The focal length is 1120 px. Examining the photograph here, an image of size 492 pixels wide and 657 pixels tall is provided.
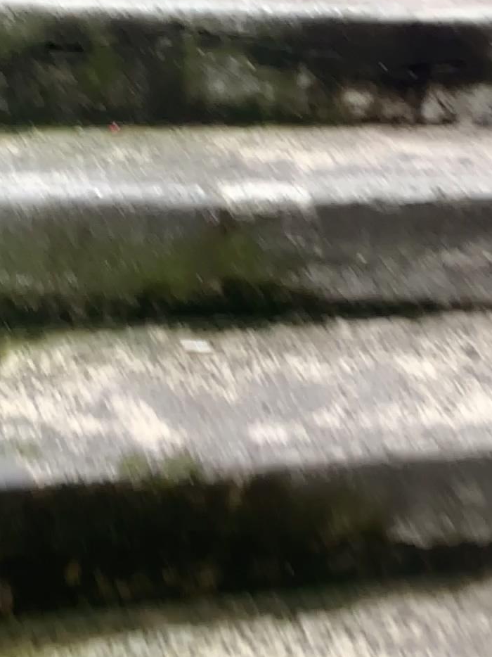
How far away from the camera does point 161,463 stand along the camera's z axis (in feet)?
3.65

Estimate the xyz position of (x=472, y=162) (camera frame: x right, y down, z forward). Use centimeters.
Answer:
(30, -22, 144)

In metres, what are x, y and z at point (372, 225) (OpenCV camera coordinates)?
(0.16, -0.13, 1.37)

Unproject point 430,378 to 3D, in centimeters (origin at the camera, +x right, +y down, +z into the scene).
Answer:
(21, 6, 128)

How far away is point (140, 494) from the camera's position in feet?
3.63

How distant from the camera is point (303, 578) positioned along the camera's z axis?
1.18m

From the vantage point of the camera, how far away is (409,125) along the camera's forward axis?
5.17ft

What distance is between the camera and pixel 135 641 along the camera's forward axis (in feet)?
3.65

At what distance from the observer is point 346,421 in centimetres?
118

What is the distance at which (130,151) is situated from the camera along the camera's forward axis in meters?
1.41

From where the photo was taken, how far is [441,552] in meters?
1.21

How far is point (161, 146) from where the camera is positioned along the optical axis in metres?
1.44
